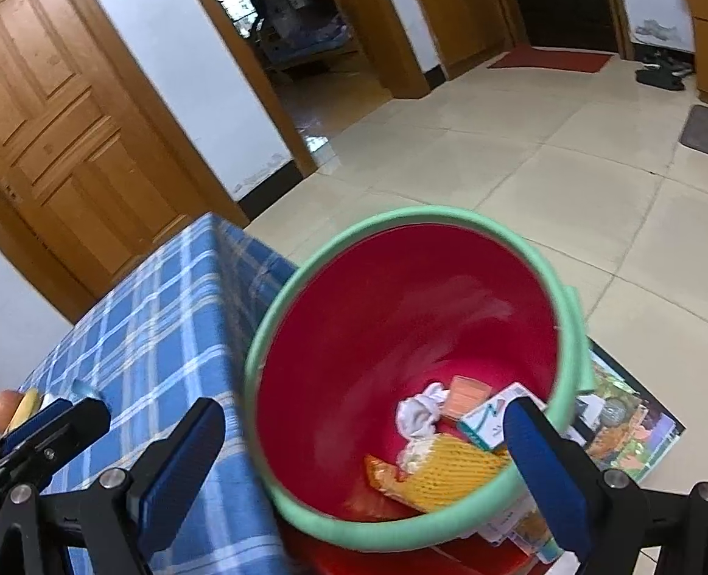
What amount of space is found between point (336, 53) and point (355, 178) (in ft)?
8.015

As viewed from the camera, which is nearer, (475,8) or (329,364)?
(329,364)

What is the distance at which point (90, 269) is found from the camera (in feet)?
5.132

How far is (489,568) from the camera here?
0.282 metres

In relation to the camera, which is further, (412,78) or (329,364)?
(412,78)

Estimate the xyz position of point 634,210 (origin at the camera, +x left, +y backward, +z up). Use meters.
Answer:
(-0.797, -0.833, 0.229)

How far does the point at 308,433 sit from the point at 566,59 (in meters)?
2.477

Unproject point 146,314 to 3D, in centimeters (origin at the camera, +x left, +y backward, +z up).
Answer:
(22.3, -35.8, -2.8)

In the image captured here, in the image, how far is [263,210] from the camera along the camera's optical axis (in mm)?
1774

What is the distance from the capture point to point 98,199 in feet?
4.810

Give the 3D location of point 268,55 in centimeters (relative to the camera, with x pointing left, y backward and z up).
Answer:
(110.1, -403.6, 298.2)

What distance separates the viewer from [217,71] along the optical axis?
136.1 cm

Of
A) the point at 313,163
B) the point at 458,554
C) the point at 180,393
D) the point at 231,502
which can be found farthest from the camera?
the point at 313,163

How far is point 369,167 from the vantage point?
5.346 feet

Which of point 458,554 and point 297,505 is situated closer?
point 297,505

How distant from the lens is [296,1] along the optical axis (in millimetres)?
3489

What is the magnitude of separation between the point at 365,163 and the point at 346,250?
1.447 meters

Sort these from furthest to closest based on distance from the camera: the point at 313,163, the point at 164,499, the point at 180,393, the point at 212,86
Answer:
1. the point at 313,163
2. the point at 212,86
3. the point at 180,393
4. the point at 164,499

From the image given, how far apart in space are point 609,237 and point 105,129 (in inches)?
78.81

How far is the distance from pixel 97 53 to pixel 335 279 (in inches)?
69.97

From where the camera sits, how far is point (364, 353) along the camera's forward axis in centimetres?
38.4

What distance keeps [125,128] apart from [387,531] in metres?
1.868

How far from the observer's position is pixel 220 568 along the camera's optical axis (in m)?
0.145
